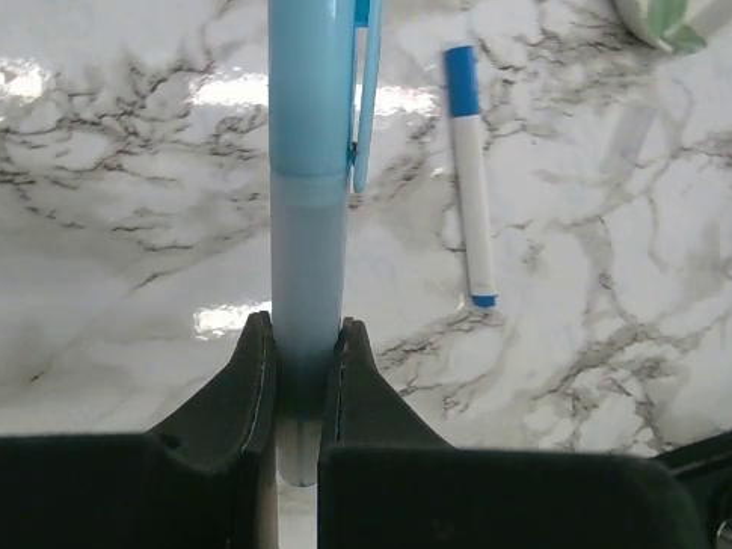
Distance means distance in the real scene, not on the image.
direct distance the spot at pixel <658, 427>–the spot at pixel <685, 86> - 21.5 centimeters
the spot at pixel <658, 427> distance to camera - 39.6 centimeters
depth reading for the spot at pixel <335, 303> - 11.7 centimeters
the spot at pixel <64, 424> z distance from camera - 21.2 centimeters
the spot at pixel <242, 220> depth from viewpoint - 23.2 centimeters
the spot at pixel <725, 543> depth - 44.9 centimeters
